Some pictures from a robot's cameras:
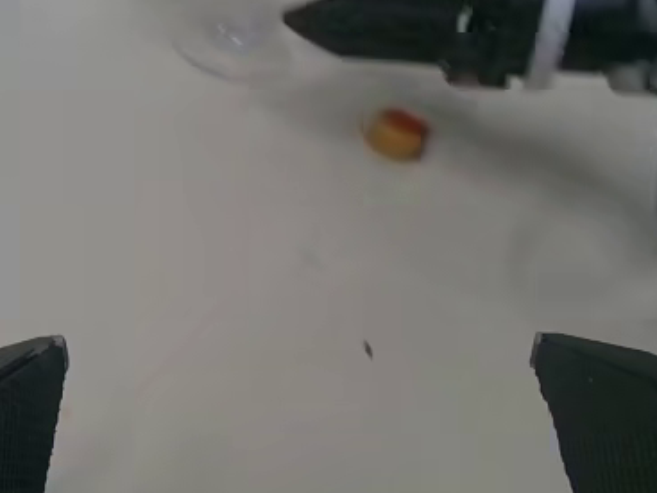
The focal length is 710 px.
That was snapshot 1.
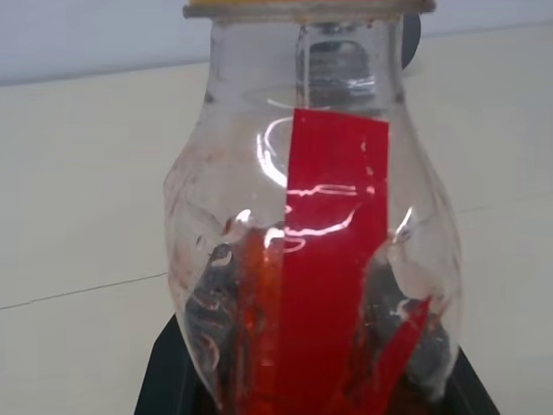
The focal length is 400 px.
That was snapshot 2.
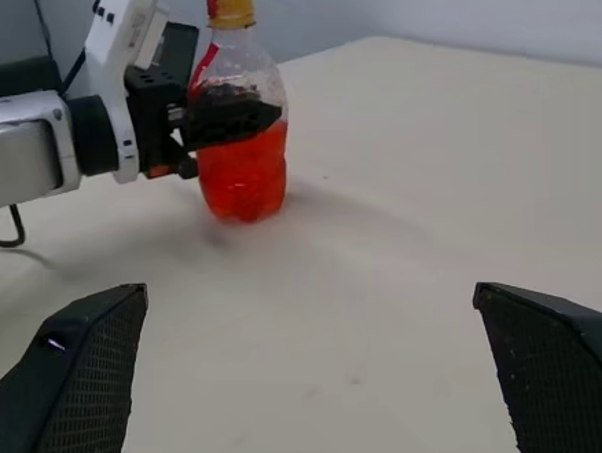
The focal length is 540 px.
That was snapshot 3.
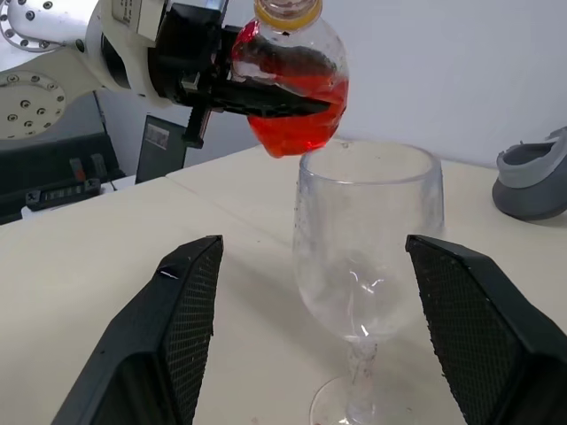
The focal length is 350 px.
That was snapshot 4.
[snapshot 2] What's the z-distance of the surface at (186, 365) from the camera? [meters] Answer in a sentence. The range from the camera to the surface at (186, 365) is 0.063 m.
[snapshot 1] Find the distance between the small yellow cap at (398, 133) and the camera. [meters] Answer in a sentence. The depth at the small yellow cap at (398, 133) is 0.348 m.
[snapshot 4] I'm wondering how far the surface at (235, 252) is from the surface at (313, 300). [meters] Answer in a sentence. The surface at (313, 300) and the surface at (235, 252) sit about 0.264 m from each other.
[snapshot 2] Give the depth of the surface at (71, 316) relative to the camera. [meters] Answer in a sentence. The distance between the lens and the surface at (71, 316) is 0.205 m.
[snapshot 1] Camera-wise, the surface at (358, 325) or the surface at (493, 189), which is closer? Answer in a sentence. Of the surface at (358, 325) and the surface at (493, 189), the camera is closer to the surface at (358, 325).
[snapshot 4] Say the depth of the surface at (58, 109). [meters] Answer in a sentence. The z-distance from the camera to the surface at (58, 109) is 0.252 m.
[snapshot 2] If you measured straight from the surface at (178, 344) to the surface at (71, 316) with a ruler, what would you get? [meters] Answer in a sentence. The Euclidean distance from the surface at (178, 344) to the surface at (71, 316) measures 0.170 m.
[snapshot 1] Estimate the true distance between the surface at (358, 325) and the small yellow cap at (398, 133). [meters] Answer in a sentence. The distance from the surface at (358, 325) to the small yellow cap at (398, 133) is 0.122 m.
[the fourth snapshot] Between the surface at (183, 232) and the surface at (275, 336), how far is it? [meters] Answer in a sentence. The segment joining the surface at (275, 336) and the surface at (183, 232) has a length of 0.241 m.
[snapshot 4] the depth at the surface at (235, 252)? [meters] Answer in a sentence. The camera sees the surface at (235, 252) at a depth of 0.428 m.
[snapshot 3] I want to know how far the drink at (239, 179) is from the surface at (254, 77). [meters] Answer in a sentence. A straight line from the drink at (239, 179) to the surface at (254, 77) would be 0.071 m long.
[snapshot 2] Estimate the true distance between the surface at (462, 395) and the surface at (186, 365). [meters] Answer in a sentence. Measured point to point, the surface at (462, 395) and the surface at (186, 365) are 0.045 m apart.
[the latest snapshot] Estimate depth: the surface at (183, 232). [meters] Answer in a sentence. The camera sees the surface at (183, 232) at a depth of 0.488 m.
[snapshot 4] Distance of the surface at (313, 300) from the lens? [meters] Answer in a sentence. Along the camera's viewing axis, the surface at (313, 300) is 0.174 m out.
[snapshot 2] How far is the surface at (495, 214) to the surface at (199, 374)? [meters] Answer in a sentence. As the crow flies, the surface at (495, 214) to the surface at (199, 374) is 0.248 m.
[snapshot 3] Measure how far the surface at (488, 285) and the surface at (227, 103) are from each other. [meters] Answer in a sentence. Going straight from the surface at (488, 285) to the surface at (227, 103) covers 0.276 m.
